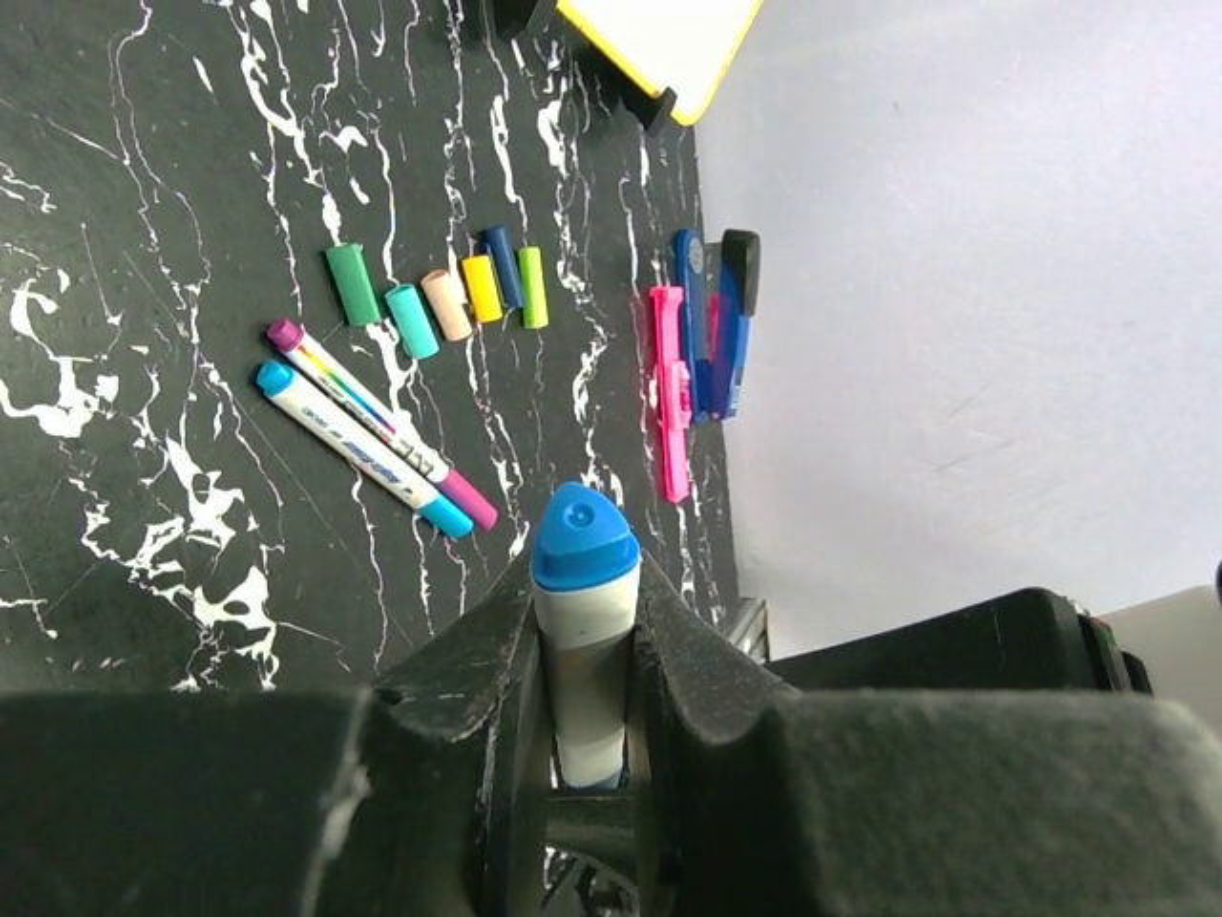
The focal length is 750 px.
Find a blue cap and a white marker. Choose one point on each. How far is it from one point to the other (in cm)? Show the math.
Blue cap: pixel (587, 545), depth ≈ 10.4 cm
White marker: pixel (281, 383), depth ≈ 25.5 cm
Difference across the image ≈ 11.3 cm
Depth difference = 25.5 - 10.4 = 15.1 cm
Distance = √(difference across the image² + depth difference²) = √(11.3² + 15.1²) = 18.9 cm
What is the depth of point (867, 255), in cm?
62.0
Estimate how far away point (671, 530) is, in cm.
57.6
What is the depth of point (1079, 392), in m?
0.579
